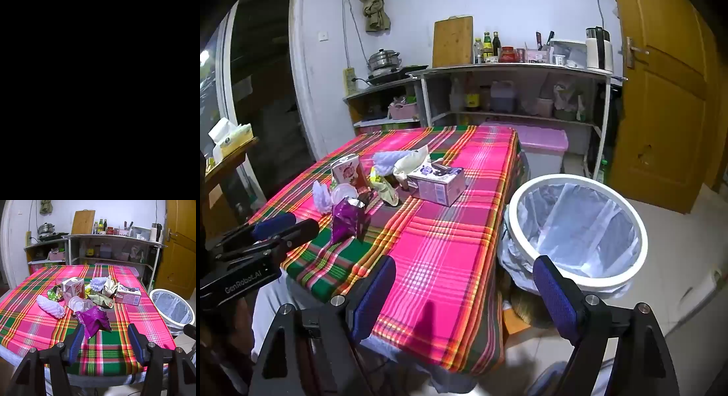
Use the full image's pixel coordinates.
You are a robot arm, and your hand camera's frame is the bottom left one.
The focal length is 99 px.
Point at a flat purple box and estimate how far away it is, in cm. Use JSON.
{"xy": [128, 296], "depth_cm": 27.1}
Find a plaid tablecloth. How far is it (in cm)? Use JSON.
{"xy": [28, 316], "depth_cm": 20.7}
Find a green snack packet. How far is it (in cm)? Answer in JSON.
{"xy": [53, 294], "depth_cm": 27.3}
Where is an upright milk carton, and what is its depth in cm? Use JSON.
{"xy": [73, 288], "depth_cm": 22.1}
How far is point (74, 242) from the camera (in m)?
1.081
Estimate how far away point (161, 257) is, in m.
1.048
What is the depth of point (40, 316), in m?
0.214
